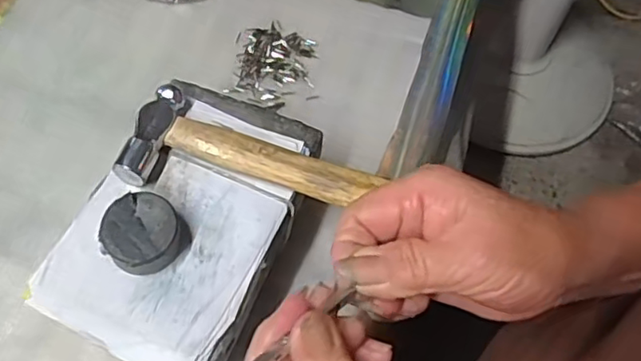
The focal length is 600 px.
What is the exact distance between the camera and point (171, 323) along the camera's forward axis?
29.3 cm

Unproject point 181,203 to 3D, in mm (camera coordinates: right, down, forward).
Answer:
(-77, 12, 325)

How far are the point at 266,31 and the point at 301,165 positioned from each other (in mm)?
168

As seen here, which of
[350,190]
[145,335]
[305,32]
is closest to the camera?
[145,335]

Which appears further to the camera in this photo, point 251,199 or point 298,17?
point 298,17

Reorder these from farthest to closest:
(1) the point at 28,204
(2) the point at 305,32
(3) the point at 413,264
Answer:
(2) the point at 305,32 > (1) the point at 28,204 > (3) the point at 413,264

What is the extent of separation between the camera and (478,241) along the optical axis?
24.2 centimetres

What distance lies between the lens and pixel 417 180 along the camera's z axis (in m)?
0.26

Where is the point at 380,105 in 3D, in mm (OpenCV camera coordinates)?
(42, -54, 433)

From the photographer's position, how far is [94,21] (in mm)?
441

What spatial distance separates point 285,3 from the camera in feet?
1.52

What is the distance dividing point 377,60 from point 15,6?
28.2 cm

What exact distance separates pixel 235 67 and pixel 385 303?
0.794 ft

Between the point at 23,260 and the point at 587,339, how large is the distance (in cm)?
31.9

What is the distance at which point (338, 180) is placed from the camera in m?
0.32

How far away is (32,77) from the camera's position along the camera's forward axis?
0.42m

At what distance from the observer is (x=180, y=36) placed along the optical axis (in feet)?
1.45

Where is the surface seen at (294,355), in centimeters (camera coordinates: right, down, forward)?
(-1.0, 6.4, 22.2)

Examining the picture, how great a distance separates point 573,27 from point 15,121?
1002 mm

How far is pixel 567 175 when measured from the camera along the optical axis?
3.326 ft

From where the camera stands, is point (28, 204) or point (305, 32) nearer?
point (28, 204)

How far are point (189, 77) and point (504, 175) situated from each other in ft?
2.33

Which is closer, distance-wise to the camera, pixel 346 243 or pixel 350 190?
pixel 346 243
